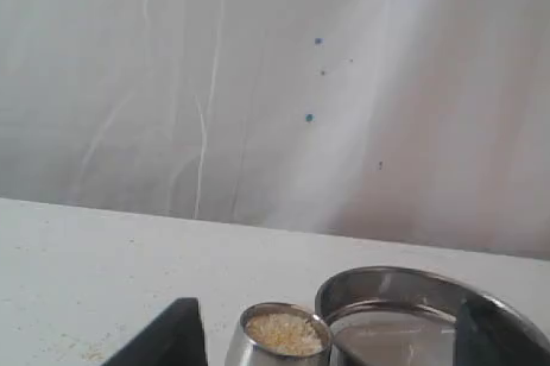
If a robot mixed up left and right and fetched what it thought was the left one of the grains at (x=285, y=334) and the sieve at (x=408, y=365) in this image, which would it bring, the sieve at (x=408, y=365) or the grains at (x=285, y=334)? The sieve
Is the grains at (x=285, y=334)'s pixel column index in the image lower than the sieve at (x=408, y=365)'s? Yes
